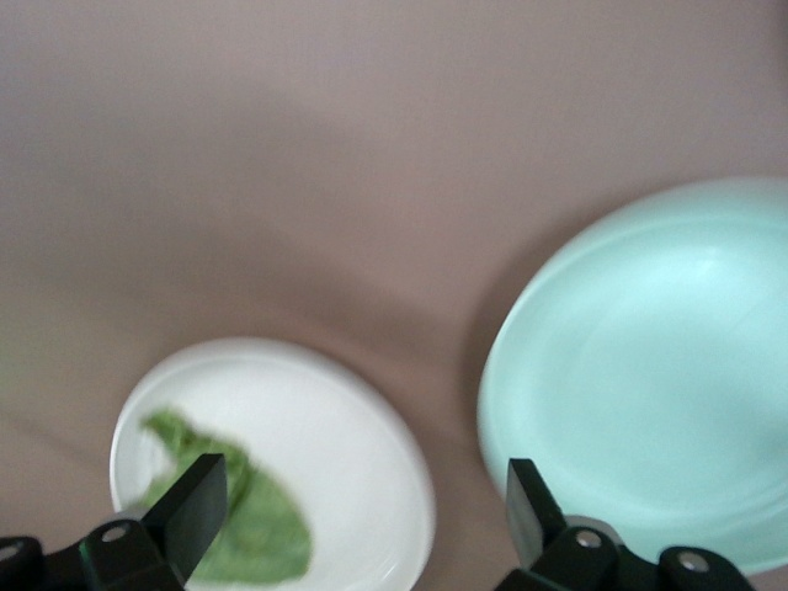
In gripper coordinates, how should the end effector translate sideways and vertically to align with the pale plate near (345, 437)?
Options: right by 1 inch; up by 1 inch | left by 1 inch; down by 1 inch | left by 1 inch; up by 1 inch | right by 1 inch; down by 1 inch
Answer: left by 1 inch; down by 1 inch
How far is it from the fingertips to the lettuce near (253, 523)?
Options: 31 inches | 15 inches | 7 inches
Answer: 7 inches
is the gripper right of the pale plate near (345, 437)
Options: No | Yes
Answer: Yes
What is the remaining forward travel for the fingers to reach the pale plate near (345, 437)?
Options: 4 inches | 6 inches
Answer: 4 inches
